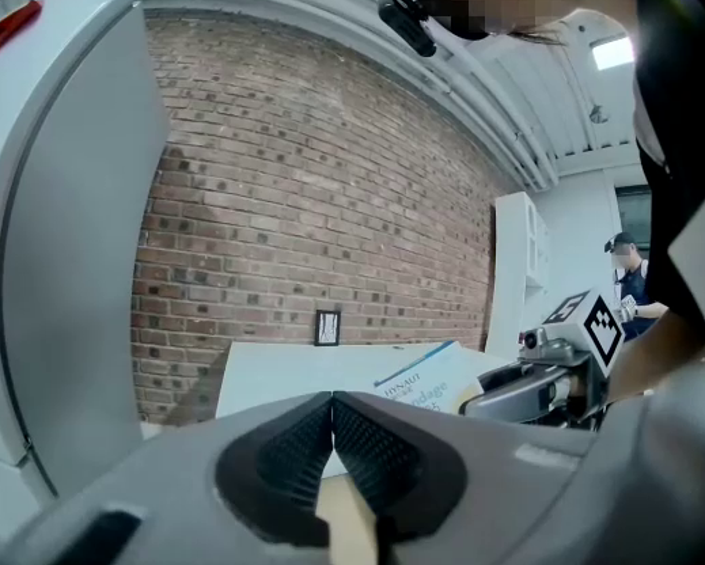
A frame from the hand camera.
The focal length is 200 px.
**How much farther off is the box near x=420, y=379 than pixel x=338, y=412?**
Looks like 0.065m.

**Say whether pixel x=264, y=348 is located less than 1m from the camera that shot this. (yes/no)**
Yes.

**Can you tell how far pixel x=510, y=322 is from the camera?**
It's roughly 1.357m from the lens.

